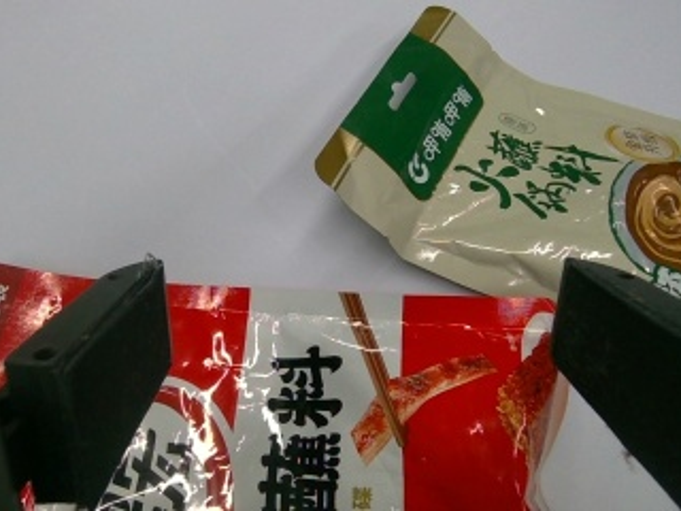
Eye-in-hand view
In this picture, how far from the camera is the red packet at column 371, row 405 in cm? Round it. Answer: 15
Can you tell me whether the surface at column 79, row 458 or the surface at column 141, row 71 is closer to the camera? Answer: surface at column 79, row 458
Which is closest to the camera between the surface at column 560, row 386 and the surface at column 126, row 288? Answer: surface at column 126, row 288
